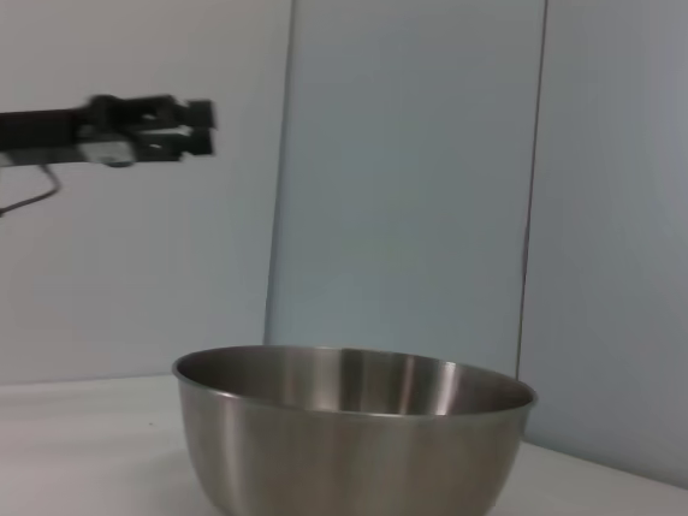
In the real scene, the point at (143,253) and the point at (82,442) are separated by 30.9 centimetres, point to point.
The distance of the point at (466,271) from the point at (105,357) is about 41.3 centimetres.
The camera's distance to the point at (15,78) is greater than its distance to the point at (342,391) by 20.6 centimetres.
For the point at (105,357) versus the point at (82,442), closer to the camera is the point at (82,442).
